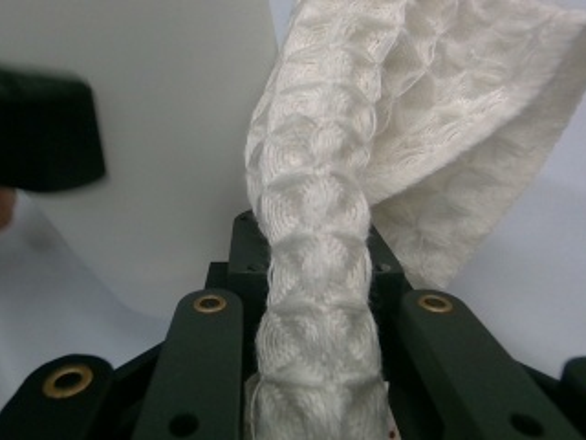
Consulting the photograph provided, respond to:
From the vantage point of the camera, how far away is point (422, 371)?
0.212 ft

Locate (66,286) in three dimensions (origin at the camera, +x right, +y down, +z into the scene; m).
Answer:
(-0.109, 0.032, 0.184)

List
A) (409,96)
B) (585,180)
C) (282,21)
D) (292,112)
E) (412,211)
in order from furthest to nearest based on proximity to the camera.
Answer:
(282,21) > (585,180) > (412,211) > (409,96) > (292,112)

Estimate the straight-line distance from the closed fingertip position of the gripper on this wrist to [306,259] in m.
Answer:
0.040

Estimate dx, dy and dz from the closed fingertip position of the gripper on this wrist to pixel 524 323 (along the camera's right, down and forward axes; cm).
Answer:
(8.1, 3.0, 3.4)

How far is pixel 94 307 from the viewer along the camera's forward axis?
0.174 m

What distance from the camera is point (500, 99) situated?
0.346 feet

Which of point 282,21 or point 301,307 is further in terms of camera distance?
point 282,21

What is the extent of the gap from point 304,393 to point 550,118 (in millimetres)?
105

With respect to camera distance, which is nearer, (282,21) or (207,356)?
(207,356)

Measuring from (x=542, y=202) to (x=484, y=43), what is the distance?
103mm

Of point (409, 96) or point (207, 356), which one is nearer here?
point (207, 356)

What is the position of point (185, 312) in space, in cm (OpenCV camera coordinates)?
(-1.9, 1.6, 7.0)

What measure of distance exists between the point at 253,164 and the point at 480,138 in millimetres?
58

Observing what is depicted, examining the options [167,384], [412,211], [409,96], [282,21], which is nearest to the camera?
[167,384]

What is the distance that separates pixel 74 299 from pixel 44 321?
0.59 inches

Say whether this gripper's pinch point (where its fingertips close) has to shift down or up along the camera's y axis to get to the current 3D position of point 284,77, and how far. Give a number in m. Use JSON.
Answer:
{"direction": "up", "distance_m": 0.038}

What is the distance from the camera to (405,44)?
10.0 centimetres

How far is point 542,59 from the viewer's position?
0.099 meters

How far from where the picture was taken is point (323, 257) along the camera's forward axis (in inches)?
2.86

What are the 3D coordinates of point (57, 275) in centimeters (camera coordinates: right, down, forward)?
(-11.7, 2.8, 18.9)

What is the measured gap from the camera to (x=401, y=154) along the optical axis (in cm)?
11.0

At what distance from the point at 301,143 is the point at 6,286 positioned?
0.612 feet

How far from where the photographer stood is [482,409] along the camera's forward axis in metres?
0.052

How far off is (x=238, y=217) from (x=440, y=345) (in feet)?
0.210

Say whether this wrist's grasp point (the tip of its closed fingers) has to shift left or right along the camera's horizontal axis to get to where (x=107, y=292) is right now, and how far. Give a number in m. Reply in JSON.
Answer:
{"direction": "left", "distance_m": 0.088}

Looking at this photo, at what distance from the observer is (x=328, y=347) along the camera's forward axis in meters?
0.066
